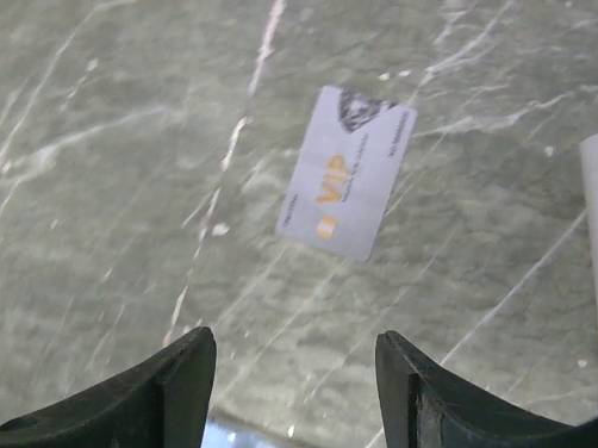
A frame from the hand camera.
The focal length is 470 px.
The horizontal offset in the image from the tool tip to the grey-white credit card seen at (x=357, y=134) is 1.1 in right.
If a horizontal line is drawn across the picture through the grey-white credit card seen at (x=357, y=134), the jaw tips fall below it.
